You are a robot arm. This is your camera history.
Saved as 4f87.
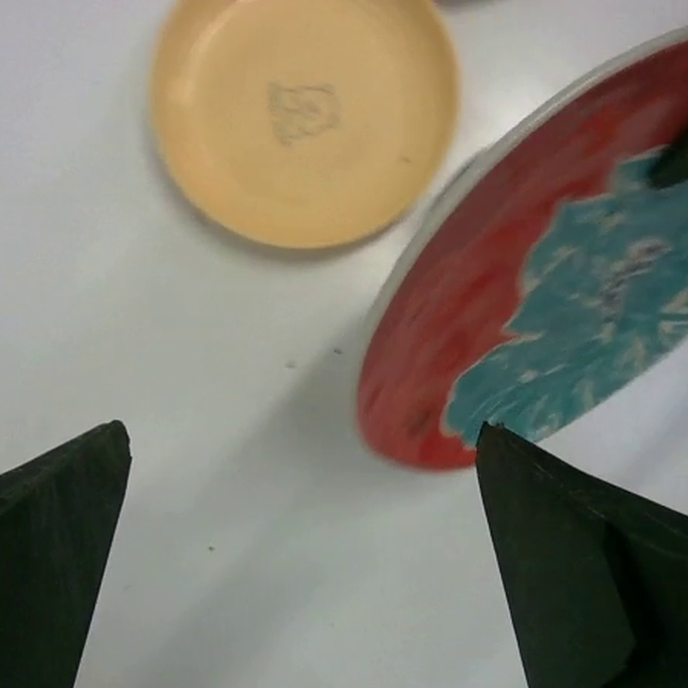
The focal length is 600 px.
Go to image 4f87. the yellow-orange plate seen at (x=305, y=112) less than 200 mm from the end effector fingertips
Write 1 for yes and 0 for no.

0

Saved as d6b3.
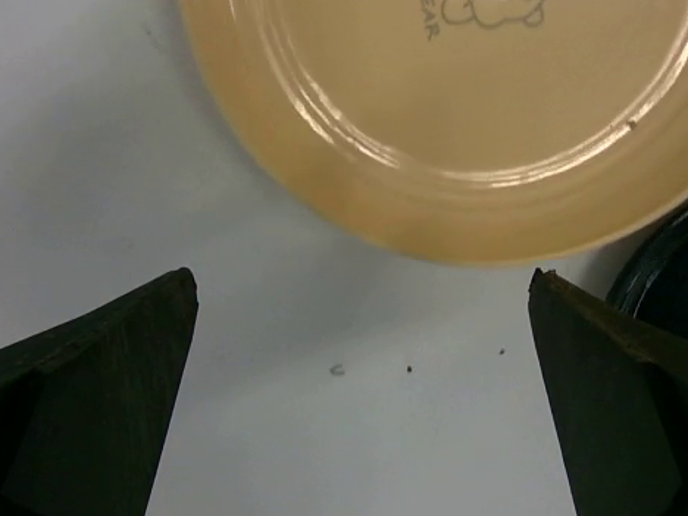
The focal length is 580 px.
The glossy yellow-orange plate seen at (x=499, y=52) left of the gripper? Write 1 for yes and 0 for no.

0

